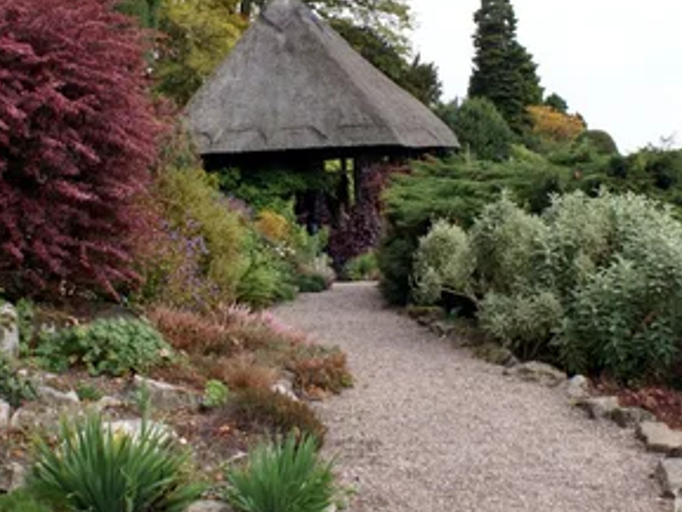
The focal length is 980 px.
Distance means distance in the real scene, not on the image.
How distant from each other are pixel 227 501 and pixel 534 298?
172 inches

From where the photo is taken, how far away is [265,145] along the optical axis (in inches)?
597

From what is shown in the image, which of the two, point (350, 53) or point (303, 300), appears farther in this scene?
point (350, 53)

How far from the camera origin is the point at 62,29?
659 centimetres

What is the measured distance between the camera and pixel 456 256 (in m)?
9.27

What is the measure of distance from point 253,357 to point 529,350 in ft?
8.38

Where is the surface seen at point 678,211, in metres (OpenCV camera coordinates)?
(2.98, -0.40, 8.95)

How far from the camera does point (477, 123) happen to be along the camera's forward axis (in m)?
22.5

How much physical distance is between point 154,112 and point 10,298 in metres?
2.36

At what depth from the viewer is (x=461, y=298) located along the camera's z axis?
392 inches

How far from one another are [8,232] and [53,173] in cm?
50

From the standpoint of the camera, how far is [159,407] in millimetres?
5458

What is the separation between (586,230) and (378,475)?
3827 millimetres

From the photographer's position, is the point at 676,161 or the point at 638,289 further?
the point at 676,161

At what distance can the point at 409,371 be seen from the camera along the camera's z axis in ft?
24.4

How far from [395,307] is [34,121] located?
17.3 ft

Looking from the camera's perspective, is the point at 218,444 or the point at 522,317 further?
the point at 522,317

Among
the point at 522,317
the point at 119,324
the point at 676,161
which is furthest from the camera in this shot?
the point at 676,161

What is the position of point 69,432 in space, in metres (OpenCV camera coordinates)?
(-1.06, 0.69, 3.82)

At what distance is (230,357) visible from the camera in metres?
6.52

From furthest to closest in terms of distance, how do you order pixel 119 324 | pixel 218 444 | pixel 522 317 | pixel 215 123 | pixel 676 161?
1. pixel 215 123
2. pixel 676 161
3. pixel 522 317
4. pixel 119 324
5. pixel 218 444

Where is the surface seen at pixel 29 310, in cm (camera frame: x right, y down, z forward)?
(-203, 35, 632)

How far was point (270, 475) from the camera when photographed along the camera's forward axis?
13.1ft
